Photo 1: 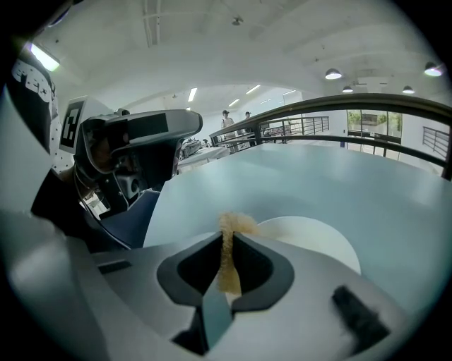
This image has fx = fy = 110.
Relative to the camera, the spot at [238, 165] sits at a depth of 49.9 centimetres.
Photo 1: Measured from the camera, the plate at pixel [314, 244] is 9.7 centimetres away.
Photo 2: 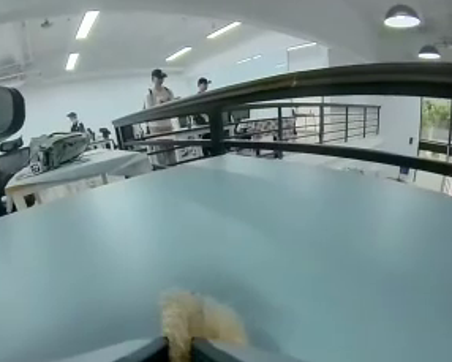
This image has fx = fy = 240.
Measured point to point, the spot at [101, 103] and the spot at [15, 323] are 654.7 centimetres apart.
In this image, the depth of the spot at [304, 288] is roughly 21.5 centimetres.
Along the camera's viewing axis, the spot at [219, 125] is 112.3 centimetres out.
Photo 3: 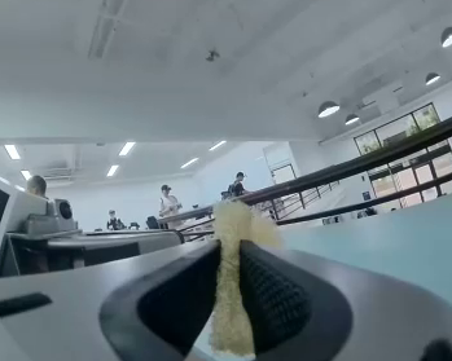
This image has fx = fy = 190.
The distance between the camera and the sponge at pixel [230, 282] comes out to 11.1 centimetres.
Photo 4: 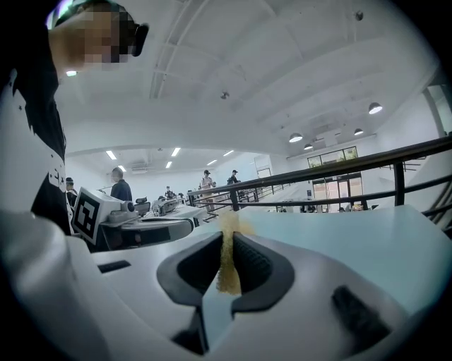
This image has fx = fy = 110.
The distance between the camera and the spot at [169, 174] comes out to 586.0 centimetres.
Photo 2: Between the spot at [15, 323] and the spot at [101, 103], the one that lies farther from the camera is the spot at [101, 103].
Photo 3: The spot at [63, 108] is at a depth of 188.2 centimetres.
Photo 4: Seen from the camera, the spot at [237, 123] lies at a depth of 378.4 centimetres.
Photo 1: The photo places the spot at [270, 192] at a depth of 25.1 centimetres.
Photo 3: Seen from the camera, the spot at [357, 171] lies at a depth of 86.6 centimetres.
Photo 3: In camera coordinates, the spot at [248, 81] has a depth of 449.4 centimetres.
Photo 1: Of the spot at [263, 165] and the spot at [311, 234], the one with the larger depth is the spot at [263, 165].
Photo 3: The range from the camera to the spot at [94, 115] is 218.7 centimetres.
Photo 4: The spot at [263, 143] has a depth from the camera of 481.5 centimetres.
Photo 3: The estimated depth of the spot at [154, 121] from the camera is 285.1 centimetres.
